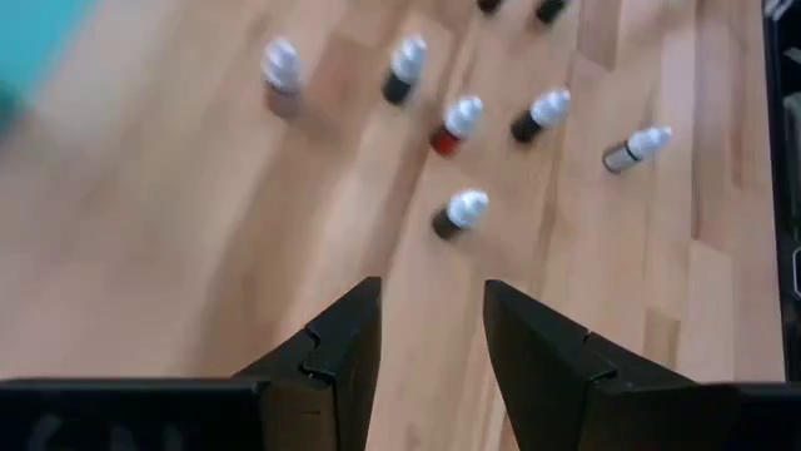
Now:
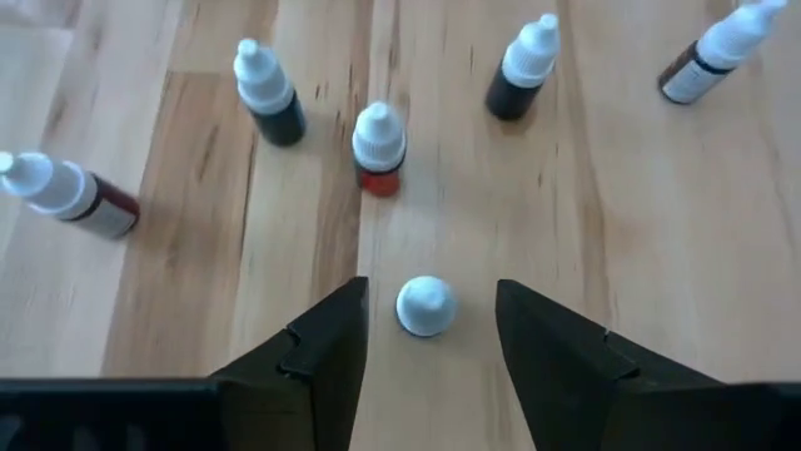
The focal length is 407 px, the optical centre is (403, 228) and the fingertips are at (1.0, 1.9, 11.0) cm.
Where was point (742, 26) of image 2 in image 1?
[651, 138]
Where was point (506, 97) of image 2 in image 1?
[525, 127]
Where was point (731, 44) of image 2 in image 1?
[644, 146]
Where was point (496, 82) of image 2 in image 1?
[522, 116]
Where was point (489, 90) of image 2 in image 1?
[516, 120]
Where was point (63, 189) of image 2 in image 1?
[285, 73]
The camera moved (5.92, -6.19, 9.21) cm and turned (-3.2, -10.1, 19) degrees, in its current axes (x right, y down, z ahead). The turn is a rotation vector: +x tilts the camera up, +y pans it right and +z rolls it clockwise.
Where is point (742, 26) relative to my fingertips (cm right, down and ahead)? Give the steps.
In image 1: (651, 138)
Lens distortion: small
Corrected for the turn = (651, 138) rotated by (3.2, 10.1, -19) degrees = (711, 0)
Shift in x = 711 - 742 = -31 px
Pixels from centre = 711 - 403 = 308 px
Depth = (focal length × move right - pixels from centre × move ahead) / shift = (407 × 5.92 - 308 × 9.21) / (-31) = (2409.44 - 2836.68) / (-31) = -427.24 / (-31) = 13.8 cm
Right of the camera ≈ 11.6 cm
Down from the camera ≈ -6.9 cm
Offset = (right, down, depth) - fingertips = (11.6, -6.9, 13.8) - (1.0, 1.9, 11.0) = (10.6, -8.8, 2.8) cm
If I closed now, would that point be between the fingertips? no
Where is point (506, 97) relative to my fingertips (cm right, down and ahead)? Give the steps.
In image 1: (525, 127)
Lens distortion: small
Corrected for the turn = (525, 127) rotated by (3.2, 10.1, -19) degrees = (562, 46)
Shift in x = 562 - 506 = 56 px
Pixels from centre = 562 - 403 = 159 px
Depth = (focal length × move right - pixels from centre × move ahead) / shift = (407 × 5.92 - 159 × 9.21) / 56 = (2409.44 - 1464.39) / 56 = 945.05 / 56 = 16.9 cm
Right of the camera = (x - centre x) × depth / focal length = (506 - 403) × 16.9 / 407 = 4.3 cm
Down from the camera = (y - centre y) × depth / focal length = (97 - 228) × 16.9 / 407 = -5.4 cm
Offset = (right, down, depth) - fingertips = (4.3, -5.4, 16.9) - (1.0, 1.9, 11.0) = (3.3, -7.3, 5.9) cm
If I closed now, would that point be between the fingertips? no
